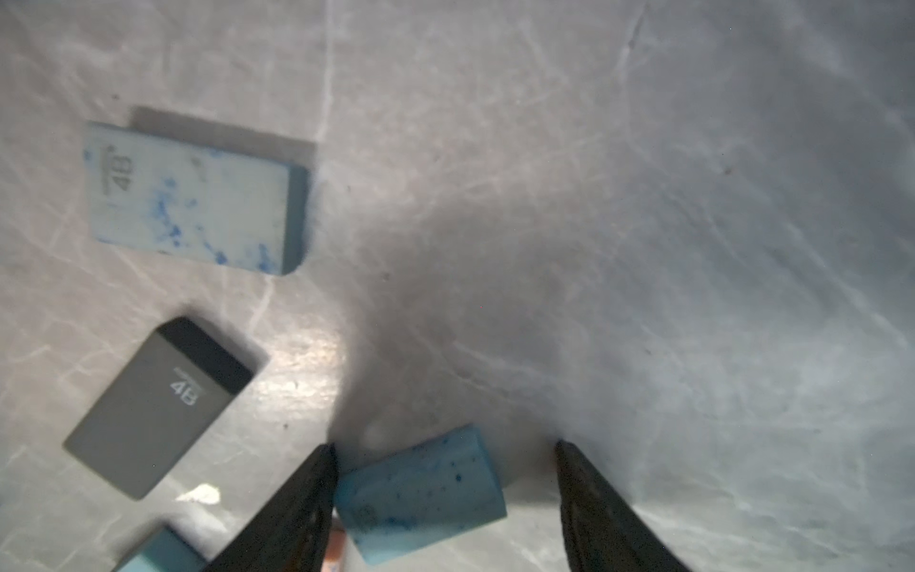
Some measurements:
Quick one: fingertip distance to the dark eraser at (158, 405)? 7.9cm
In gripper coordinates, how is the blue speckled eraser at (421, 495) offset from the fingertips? left: 0.8cm, down: 0.3cm, back: 0.7cm
